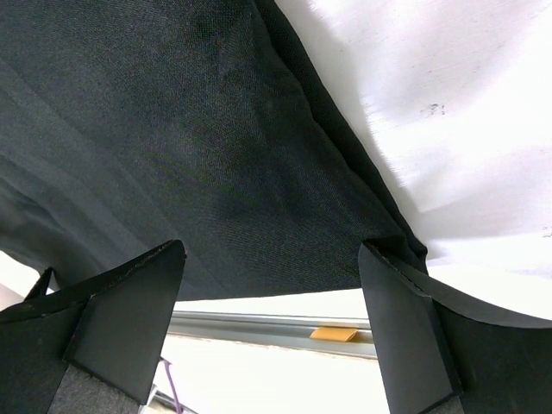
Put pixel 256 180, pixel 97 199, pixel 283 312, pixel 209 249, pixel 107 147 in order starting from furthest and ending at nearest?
pixel 283 312 > pixel 97 199 > pixel 209 249 > pixel 107 147 > pixel 256 180

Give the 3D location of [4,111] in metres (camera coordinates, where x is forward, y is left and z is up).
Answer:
(0.179, 0.149, 0.050)

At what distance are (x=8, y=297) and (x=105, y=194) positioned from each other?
26.92 inches

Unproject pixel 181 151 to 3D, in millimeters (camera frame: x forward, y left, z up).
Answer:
(143, 43, 22)

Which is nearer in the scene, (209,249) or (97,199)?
(209,249)

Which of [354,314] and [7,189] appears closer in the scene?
[354,314]

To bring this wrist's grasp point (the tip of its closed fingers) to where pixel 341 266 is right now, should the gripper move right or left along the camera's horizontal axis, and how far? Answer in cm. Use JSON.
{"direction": "right", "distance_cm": 3.2}

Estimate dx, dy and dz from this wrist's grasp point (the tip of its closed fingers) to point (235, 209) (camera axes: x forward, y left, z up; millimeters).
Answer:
(4, 16, 17)

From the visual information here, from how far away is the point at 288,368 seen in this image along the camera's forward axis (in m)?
0.318

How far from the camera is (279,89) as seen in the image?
10.9 centimetres

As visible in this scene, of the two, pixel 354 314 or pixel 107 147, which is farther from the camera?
pixel 354 314

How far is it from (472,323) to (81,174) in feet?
0.672

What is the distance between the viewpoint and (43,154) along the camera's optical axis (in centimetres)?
19.5

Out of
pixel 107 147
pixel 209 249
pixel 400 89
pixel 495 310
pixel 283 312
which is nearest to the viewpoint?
pixel 495 310

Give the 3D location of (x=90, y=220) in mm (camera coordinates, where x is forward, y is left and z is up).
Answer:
(233, 134, -11)

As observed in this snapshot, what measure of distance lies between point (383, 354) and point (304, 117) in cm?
8.3

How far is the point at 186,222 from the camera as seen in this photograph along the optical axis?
178 millimetres

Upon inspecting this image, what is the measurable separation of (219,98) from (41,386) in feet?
0.306

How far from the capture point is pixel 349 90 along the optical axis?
0.103 meters

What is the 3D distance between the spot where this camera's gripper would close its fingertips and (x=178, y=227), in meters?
0.063

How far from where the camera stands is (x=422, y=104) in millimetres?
98

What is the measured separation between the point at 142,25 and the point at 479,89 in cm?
10.6

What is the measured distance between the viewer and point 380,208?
12.7cm

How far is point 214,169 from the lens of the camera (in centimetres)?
14.1

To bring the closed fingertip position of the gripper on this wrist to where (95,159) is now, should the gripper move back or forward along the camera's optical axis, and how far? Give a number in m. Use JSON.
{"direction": "forward", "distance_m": 0.027}

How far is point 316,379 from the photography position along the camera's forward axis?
0.306 metres
